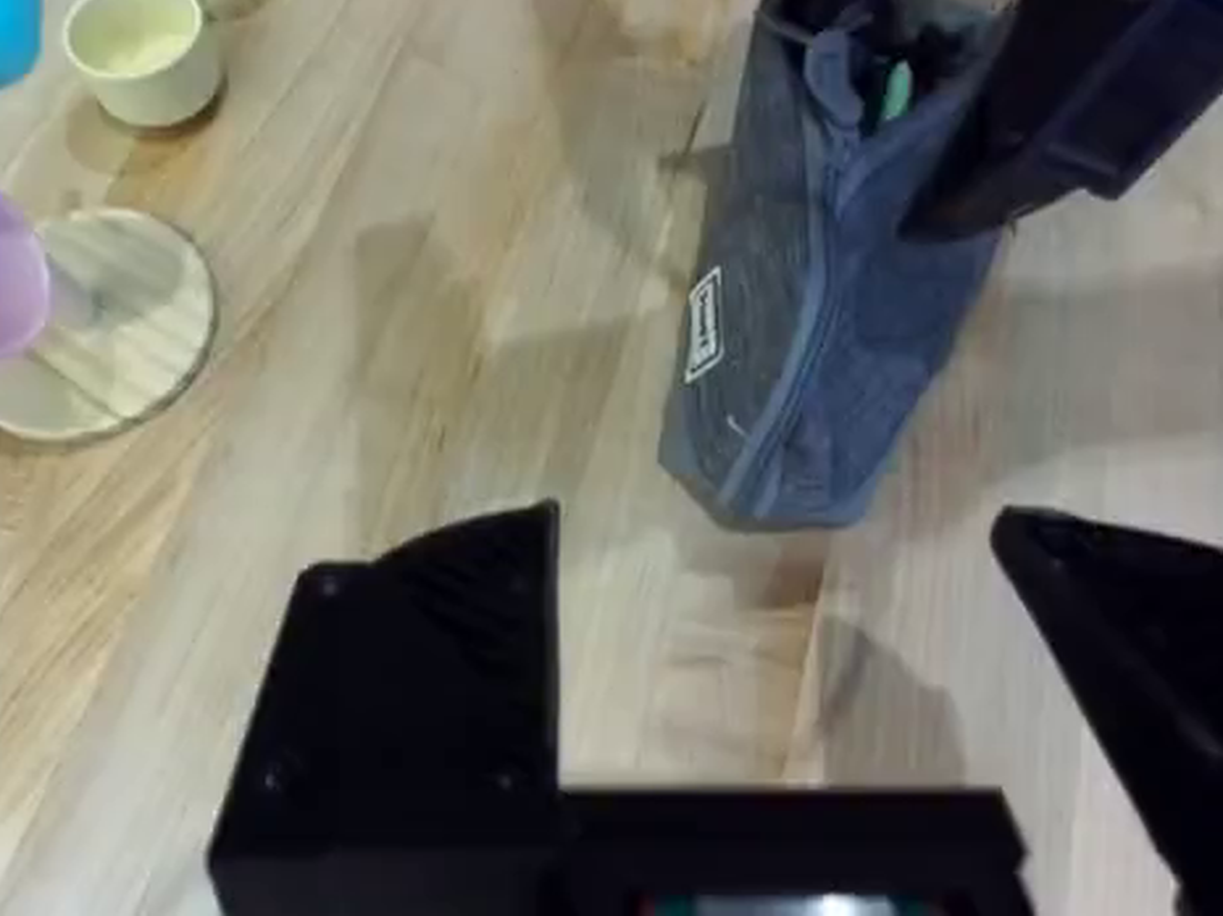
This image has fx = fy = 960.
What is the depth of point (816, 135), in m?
0.287
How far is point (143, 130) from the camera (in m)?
0.413
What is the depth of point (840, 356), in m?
0.294
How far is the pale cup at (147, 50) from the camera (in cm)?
37.9
